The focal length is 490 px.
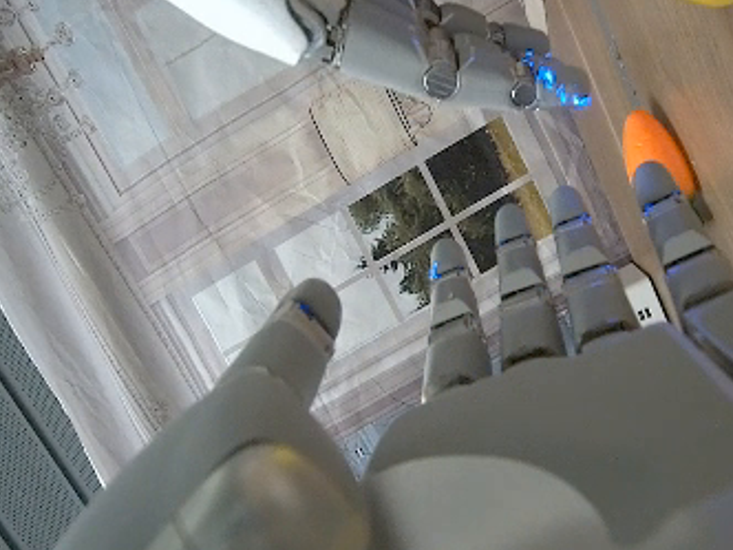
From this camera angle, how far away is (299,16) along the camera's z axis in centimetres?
15.9

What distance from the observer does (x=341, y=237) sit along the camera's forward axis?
695 mm

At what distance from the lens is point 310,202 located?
27.38 inches

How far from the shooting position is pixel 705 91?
23.9 cm

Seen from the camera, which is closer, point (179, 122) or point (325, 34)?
point (325, 34)

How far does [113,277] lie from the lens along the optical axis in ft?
2.562

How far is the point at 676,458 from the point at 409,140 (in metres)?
0.634

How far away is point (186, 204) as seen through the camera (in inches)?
28.87

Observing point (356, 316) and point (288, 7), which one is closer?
point (288, 7)

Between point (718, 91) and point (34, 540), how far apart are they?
1.693m

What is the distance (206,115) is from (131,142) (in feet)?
0.370

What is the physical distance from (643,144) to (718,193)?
5.8 cm

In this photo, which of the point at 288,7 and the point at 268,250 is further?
the point at 268,250

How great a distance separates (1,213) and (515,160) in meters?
0.728

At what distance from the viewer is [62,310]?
2.639 feet

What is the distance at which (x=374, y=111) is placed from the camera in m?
0.658

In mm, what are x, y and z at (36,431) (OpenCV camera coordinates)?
(-850, 376, 1517)

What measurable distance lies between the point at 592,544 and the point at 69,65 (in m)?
0.852

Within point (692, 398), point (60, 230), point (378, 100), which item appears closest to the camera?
point (692, 398)

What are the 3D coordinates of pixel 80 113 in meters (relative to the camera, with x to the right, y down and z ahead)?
(-0.380, -0.206, 0.746)

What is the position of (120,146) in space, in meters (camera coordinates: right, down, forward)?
(-0.328, -0.165, 0.742)

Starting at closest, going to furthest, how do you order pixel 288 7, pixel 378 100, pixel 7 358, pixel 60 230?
pixel 288 7, pixel 378 100, pixel 60 230, pixel 7 358

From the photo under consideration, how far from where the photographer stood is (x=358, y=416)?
734 millimetres
